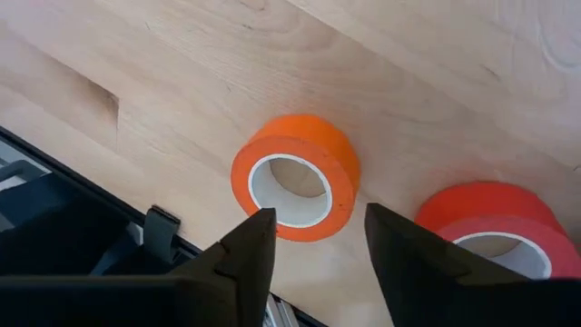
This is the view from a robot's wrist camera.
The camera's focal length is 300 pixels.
Prompt: From the camera's view, does the red tape roll at <487, 226> add to the count of things on the gripper's left side?
Response: no

Prompt: If this photo were flipped left-to-right, would the orange tape roll at <297, 175> appear to the left or right of the red tape roll at <487, 226>?
Response: right

